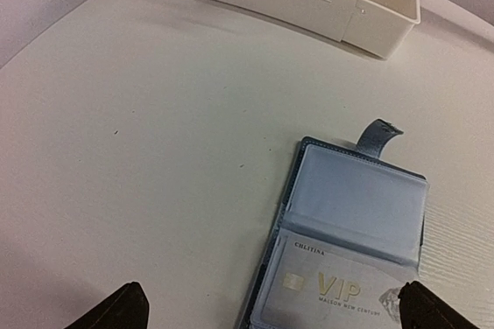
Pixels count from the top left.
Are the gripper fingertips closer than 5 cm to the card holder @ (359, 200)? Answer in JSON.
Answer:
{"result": false}
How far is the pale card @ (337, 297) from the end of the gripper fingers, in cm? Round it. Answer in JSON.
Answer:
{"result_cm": 8}
